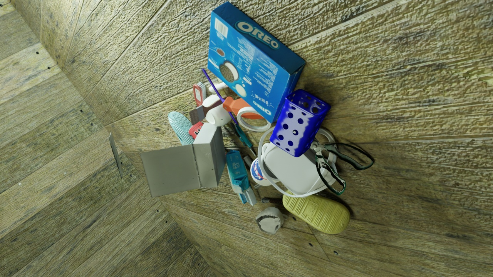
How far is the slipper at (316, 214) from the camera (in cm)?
99.2
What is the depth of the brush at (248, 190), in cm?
133.2
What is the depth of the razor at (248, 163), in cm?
119.6
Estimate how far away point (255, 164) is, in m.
0.999
